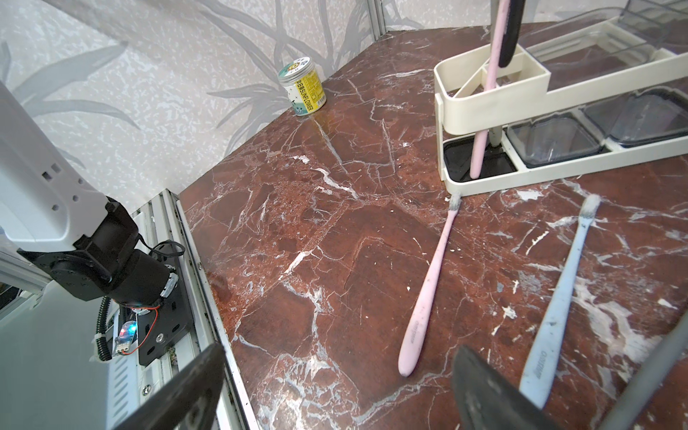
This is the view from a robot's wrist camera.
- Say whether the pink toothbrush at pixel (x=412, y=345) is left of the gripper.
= No.
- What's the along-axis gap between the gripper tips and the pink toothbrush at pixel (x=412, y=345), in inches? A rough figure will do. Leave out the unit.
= 3
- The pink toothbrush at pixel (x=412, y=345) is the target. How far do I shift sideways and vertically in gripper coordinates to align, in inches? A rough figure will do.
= right: 2, then down: 4
